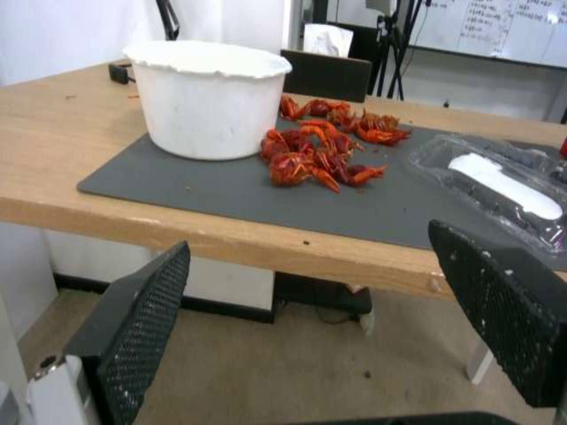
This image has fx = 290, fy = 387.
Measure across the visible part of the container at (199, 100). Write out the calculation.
Physical size ≈ 17.7 cm
Opposite edges: (139, 94), (278, 108)
Size in pixels = √((278 − 139)² + (108 − 94)²) = 140 px
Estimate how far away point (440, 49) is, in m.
2.384
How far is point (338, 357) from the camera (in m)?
1.133
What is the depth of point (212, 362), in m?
1.063
